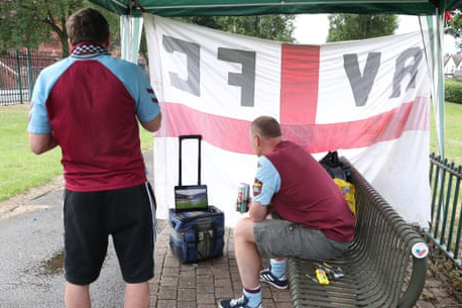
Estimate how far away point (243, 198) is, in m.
3.355
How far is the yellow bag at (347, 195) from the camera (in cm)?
364.3
